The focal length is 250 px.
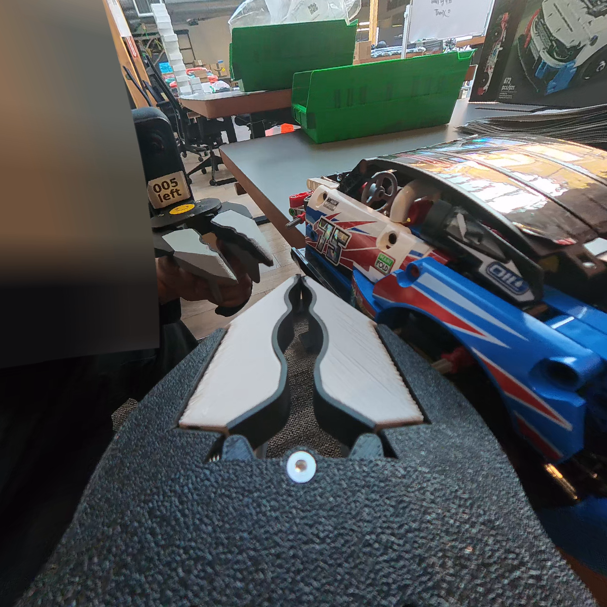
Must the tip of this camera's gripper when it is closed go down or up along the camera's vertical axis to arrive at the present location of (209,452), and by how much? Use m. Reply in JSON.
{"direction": "down", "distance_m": 0.048}

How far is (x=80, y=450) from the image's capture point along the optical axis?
34.5 centimetres

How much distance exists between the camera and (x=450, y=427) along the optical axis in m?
0.063

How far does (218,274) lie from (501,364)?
158mm

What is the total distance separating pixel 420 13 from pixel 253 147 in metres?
3.145

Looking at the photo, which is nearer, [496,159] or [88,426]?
[496,159]

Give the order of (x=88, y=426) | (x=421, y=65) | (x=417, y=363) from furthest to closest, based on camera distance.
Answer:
(x=421, y=65) → (x=88, y=426) → (x=417, y=363)

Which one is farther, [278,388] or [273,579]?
[278,388]

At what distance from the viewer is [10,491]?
27.3cm

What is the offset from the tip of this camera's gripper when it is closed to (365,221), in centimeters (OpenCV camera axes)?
(3.0, -2.6, -3.0)

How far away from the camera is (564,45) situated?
0.481 m

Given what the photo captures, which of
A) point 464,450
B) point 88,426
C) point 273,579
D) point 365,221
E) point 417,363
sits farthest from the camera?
point 88,426

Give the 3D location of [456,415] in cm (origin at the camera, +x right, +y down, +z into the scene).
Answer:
(3.9, 2.9, 6.6)

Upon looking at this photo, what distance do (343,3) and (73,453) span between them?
95.1 centimetres

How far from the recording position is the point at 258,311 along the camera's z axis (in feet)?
0.342

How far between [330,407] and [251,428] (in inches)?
0.85

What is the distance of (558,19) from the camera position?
47.7cm

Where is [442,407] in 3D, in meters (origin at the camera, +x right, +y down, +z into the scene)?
(0.037, 0.028, 0.068)

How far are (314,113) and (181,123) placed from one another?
296.6 cm

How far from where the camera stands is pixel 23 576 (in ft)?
0.852

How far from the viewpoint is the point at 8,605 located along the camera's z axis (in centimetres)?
24.7

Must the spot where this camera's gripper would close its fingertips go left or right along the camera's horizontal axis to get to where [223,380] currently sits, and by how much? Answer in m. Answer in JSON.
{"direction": "left", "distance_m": 0.023}

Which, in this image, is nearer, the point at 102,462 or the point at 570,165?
the point at 102,462

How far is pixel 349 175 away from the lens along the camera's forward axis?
0.472 ft

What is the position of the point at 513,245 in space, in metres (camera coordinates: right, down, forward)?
(0.061, -0.017, 0.074)

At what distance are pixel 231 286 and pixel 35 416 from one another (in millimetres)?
273

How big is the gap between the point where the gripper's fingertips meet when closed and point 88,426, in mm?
405
